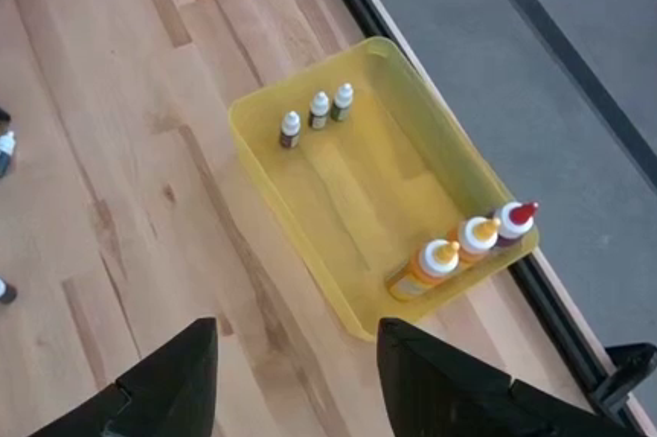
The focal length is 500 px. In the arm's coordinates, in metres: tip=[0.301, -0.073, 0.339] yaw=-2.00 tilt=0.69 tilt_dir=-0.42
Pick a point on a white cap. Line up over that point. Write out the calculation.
White cap: at (291, 121)
Going straight down, the gripper lands at: (274, 409)
Gap right in the picture ≈ 0.017 m
Gap up in the picture ≈ 0.267 m
Picture right, in the arm's axes = (cos(yaw), sin(yaw)) = (cos(-2.00), sin(-2.00)) = (-0.416, -0.909)
Picture up, in the arm's axes = (-sin(yaw), cos(yaw)) = (0.909, -0.416)
Move = gap right × picture right + gap up × picture up = 0.017 × (-0.416, -0.909) + 0.267 × (0.909, -0.416) = (0.236, -0.127) m
Target = tip + move = (0.301, -0.073) + (0.236, -0.127) = (0.537, -0.200) m
Distance to move = √(0.236² + (-0.127)²) = 0.268 m
Lined up already (within 0.02 m)? 0.268 ≥ 0.02, so no
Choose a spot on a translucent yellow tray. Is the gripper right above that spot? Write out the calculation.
Translucent yellow tray: at (383, 178)
Going straight down, the gripper lands at: (274, 409)
Gap right in the picture ≈ 0.114 m
Gap up in the picture ≈ 0.229 m
Picture right, in the arm's axes = (cos(yaw), sin(yaw)) = (cos(-2.00), sin(-2.00)) = (-0.416, -0.909)
Picture up, in the arm's axes = (-sin(yaw), cos(yaw)) = (0.909, -0.416)
Move = gap right × picture right + gap up × picture up = 0.114 × (-0.416, -0.909) + 0.229 × (0.909, -0.416) = (0.161, -0.199) m
Target = tip + move = (0.301, -0.073) + (0.161, -0.199) = (0.462, -0.272) m
Distance to move = √(0.161² + (-0.199)²) = 0.256 m
Lined up (within 0.02 m)? 0.256 ≥ 0.02, so no
